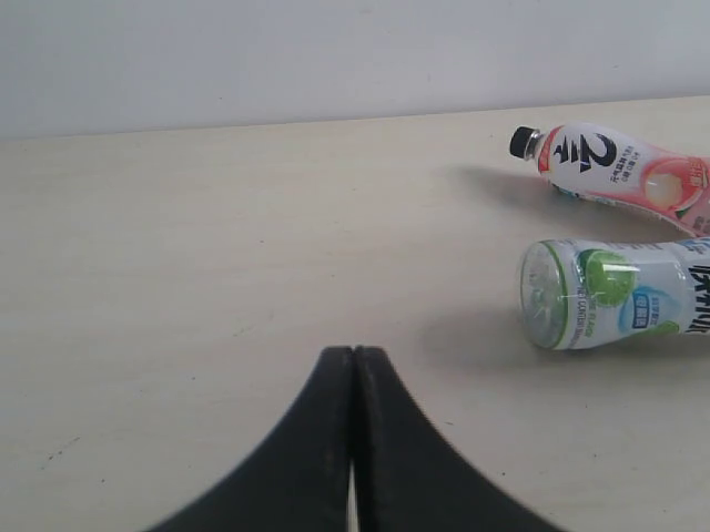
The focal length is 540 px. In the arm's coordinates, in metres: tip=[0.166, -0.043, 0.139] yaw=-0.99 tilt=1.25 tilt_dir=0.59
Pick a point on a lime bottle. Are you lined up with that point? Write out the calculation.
Lime bottle: pixel (609, 294)
Where the gripper would land if lowered vertically: below the picture
Error right in the picture ~ 0.144 m
Error up in the picture ~ 0.153 m
Picture right, in the arm's axes = (cos(yaw), sin(yaw)) = (cos(-0.99), sin(-0.99)) = (0.549, -0.836)
Picture up, in the arm's axes = (-sin(yaw), cos(yaw)) = (0.836, 0.549)
Move = error right * picture right + error up * picture up = 0.144 * (0.549, -0.836) + 0.153 * (0.836, 0.549) = (0.207, -0.036) m
Goal = tip + move = (0.166, -0.043) + (0.207, -0.036) = (0.373, -0.079) m
Distance to move = sqrt(0.207**2 + (-0.036)**2) = 0.210 m
Lined up (within 0.02 m)? 0.210 >= 0.02, so no
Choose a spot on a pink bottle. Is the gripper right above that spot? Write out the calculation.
Pink bottle: pixel (620, 165)
Where the gripper would land if lowered vertically: below the picture
Error right in the picture ~ 0.223 m
Error up in the picture ~ 0.331 m
Picture right, in the arm's axes = (cos(yaw), sin(yaw)) = (cos(-0.99), sin(-0.99)) = (0.549, -0.836)
Picture up, in the arm's axes = (-sin(yaw), cos(yaw)) = (0.836, 0.549)
Move = error right * picture right + error up * picture up = 0.223 * (0.549, -0.836) + 0.331 * (0.836, 0.549) = (0.399, -0.005) m
Goal = tip + move = (0.166, -0.043) + (0.399, -0.005) = (0.565, -0.048) m
Distance to move = sqrt(0.399**2 + (-0.005)**2) = 0.399 m
Lined up (within 0.02 m)? 0.399 >= 0.02, so no
